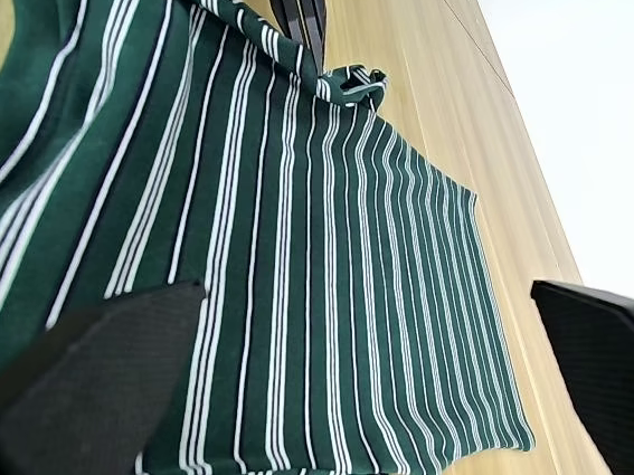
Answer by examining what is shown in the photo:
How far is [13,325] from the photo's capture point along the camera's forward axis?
110 millimetres

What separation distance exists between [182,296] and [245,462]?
0.096 metres

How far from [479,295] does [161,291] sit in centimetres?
35.5

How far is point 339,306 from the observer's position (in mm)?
212

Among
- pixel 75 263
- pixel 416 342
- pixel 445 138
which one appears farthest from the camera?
pixel 445 138

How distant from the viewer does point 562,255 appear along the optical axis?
66.7 cm

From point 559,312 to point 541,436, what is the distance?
0.367 m

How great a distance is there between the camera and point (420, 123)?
412 millimetres

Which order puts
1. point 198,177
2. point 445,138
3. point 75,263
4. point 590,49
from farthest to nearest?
point 590,49
point 445,138
point 198,177
point 75,263

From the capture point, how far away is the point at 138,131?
16.6 centimetres

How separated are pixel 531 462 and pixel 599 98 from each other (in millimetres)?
755

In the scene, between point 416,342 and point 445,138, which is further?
point 445,138

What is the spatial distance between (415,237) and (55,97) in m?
0.263

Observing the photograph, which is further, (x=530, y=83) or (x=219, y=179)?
(x=530, y=83)

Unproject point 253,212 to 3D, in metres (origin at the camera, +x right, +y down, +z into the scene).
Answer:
(-0.035, -0.013, 0.193)

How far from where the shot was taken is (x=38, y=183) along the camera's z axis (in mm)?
130

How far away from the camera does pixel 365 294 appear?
0.234m

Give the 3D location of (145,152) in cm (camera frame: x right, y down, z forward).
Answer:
(-7.8, -3.9, 16.5)

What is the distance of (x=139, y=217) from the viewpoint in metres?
0.152

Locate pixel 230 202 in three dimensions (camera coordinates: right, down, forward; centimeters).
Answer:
(-4.6, -1.8, 18.6)

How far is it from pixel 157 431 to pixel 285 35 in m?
0.253

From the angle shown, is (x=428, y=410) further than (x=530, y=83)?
No

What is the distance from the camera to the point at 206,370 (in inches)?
5.67
